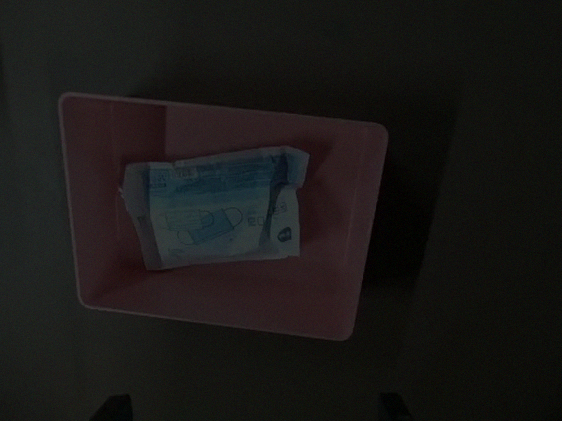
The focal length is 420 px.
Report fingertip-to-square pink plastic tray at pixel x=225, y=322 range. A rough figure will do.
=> roughly 33 cm
